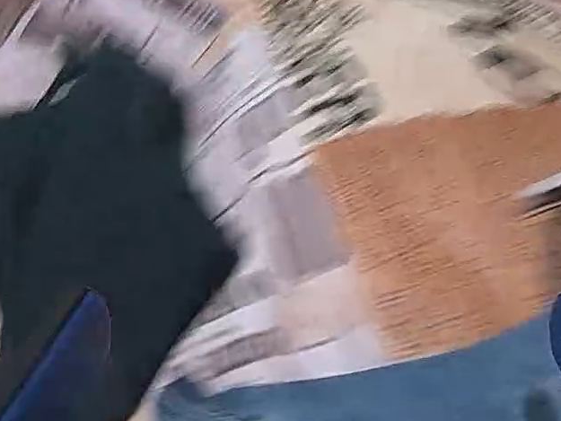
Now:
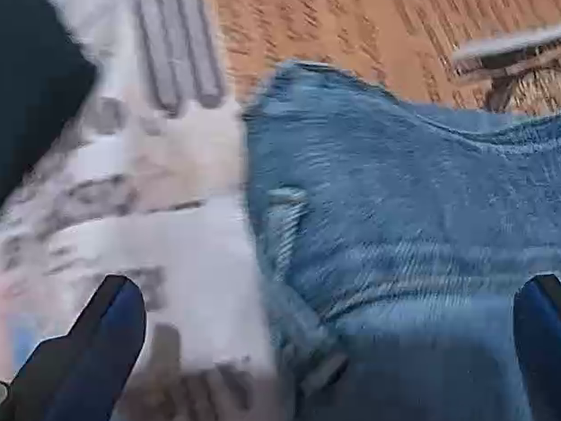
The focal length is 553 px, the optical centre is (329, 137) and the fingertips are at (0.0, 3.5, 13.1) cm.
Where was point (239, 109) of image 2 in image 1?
[356, 266]
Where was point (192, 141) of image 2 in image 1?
[323, 295]
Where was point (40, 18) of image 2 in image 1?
[183, 201]
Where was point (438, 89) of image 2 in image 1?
[512, 226]
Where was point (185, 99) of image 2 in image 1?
[311, 266]
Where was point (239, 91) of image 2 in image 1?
[354, 252]
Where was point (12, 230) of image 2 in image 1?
[179, 368]
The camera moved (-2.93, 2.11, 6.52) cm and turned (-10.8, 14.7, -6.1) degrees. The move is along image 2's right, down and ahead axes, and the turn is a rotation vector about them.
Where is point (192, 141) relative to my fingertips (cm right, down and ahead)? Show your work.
Match in image 1: (323, 295)
Lens distortion: too large to triangulate
Estimated depth: about 18.6 cm
Right of the camera = (x - centre x) * depth / focal length = (192 - 329) * 18.6 / 553 = -4.6 cm
Down from the camera = (y - centre y) * depth / focal length = (141 - 137) * 18.6 / 553 = 0.1 cm
From the fingertips = (right, down, depth) - fingertips = (-4.6, 0.1, 18.6) - (0.0, 3.5, 13.1) = (-4.6, -3.4, 5.5) cm
Is that point where the fingertips would close? no
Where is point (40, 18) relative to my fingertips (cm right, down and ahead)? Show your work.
Match in image 1: (183, 201)
Lens distortion: too large to triangulate
Estimated depth: about 18.2 cm
Right of the camera: about -10.7 cm
Down from the camera: about -4.4 cm
From the fingertips = (right, down, depth) - fingertips = (-10.7, -4.4, 18.2) - (0.0, 3.5, 13.1) = (-10.7, -7.9, 5.1) cm
Is that point where the fingertips would close? no
